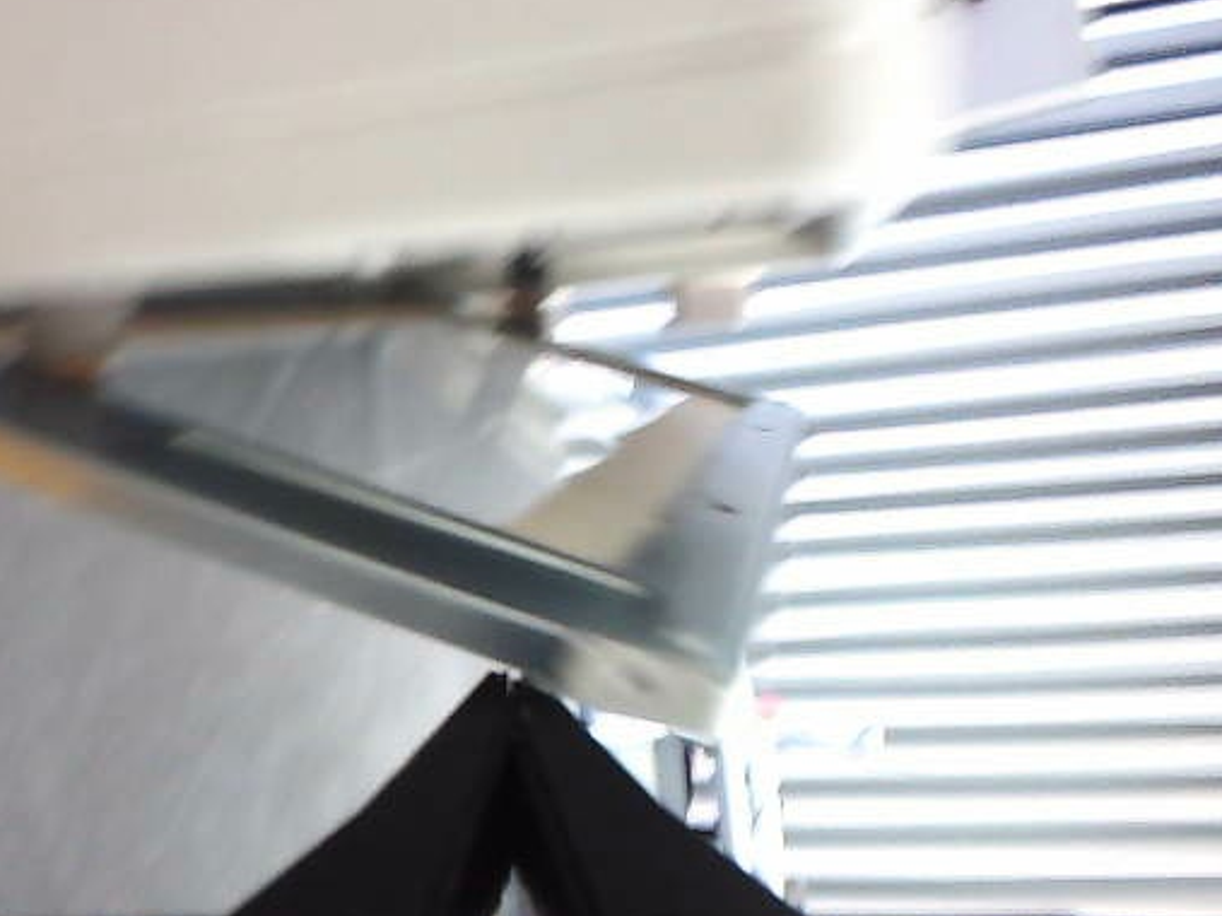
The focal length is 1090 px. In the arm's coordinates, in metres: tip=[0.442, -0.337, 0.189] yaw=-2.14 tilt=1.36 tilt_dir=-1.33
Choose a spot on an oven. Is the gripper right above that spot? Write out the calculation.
Oven: at (278, 75)
Spot straight below the gripper: left of the image
Gap right in the image ≈ -0.047 m (as if seen from straight overhead; perspective puts the point's pixel right of the landing spot)
Gap up in the image ≈ 0.058 m
Image right, in the arm's axes = (cos(yaw), sin(yaw)) = (cos(-2.14), sin(-2.14)) = (-0.539, -0.842)
Image up, in the arm's axes = (-sin(yaw), cos(yaw)) = (0.842, -0.539)
Move = gap right × image right + gap up × image up = -0.047 × (-0.539, -0.842) + 0.058 × (0.842, -0.539) = (0.074, 0.008) m
New position = tip + move = (0.442, -0.337) + (0.074, 0.008) = (0.516, -0.329) m
Distance to move = √(0.074² + 0.008²) = 0.074 m
Lined up (within 0.02 m)? 0.074 ≥ 0.02, so no
